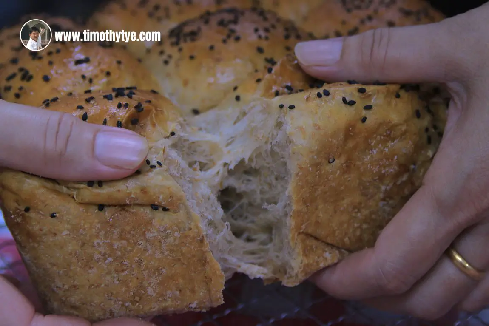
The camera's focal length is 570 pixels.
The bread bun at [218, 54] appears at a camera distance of 18.6 cm.
